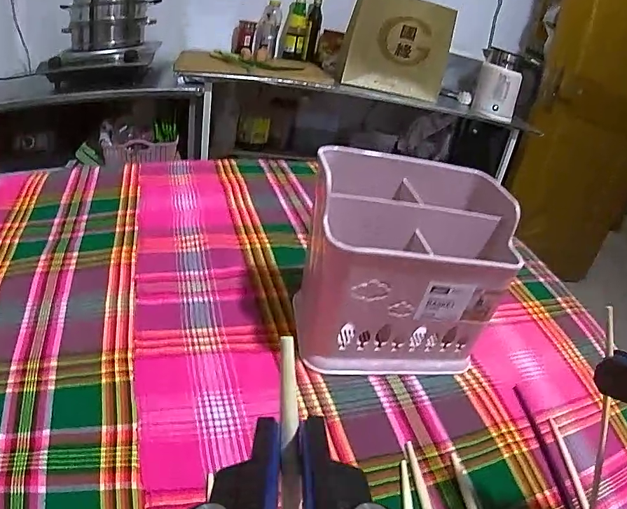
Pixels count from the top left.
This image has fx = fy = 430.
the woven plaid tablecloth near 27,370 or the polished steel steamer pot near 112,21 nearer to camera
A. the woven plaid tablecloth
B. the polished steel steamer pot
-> A
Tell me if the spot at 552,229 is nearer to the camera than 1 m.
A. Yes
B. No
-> B
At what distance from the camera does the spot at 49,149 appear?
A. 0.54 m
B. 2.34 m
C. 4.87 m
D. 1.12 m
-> D
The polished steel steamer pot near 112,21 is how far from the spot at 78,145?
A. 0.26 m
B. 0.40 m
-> B
